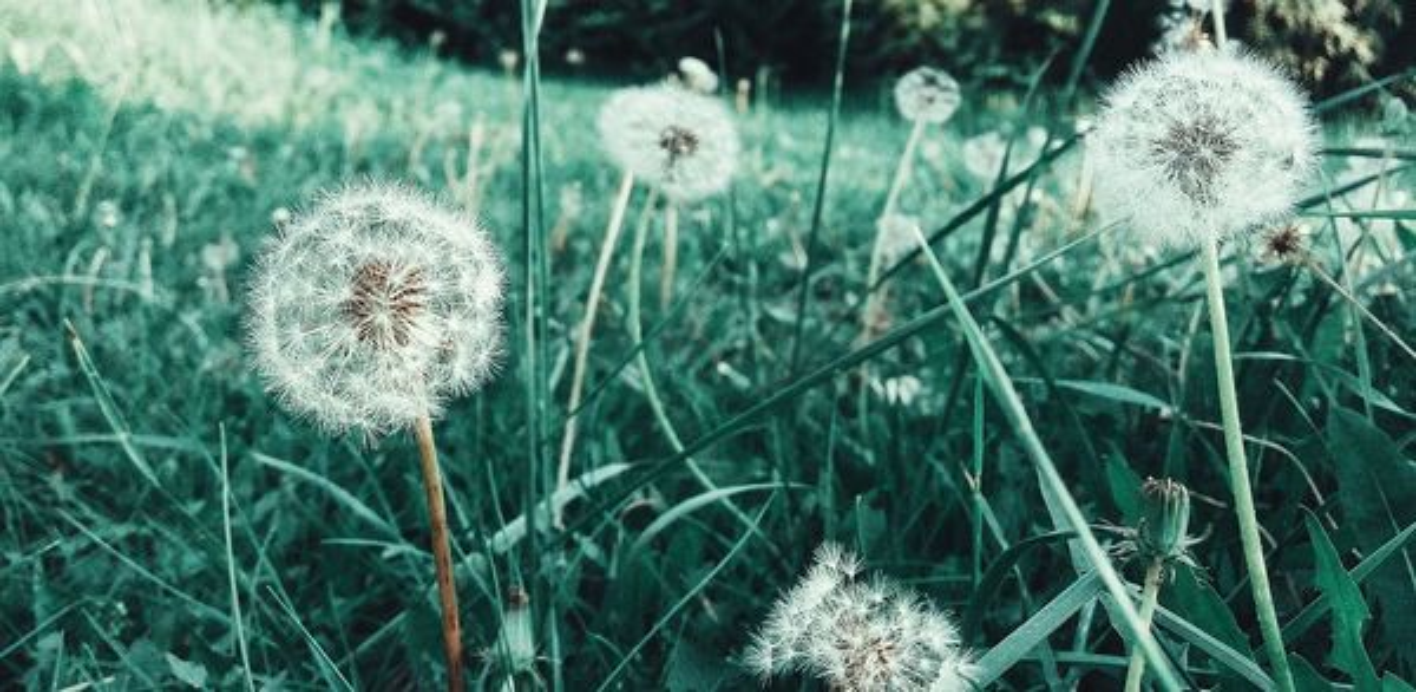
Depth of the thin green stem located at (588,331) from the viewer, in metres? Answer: 0.577 metres
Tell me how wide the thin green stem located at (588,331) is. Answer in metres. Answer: 0.004 metres
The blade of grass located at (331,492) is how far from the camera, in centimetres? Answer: 52.0 centimetres
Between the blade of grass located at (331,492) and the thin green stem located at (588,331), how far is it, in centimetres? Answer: 9.2 centimetres
